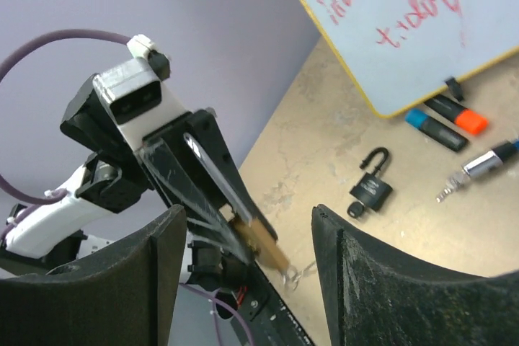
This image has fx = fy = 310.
The padlock at (373, 190) is positioned to the gripper's right.
In camera coordinates, the padlock at (373, 190) has a depth of 51.0 centimeters.
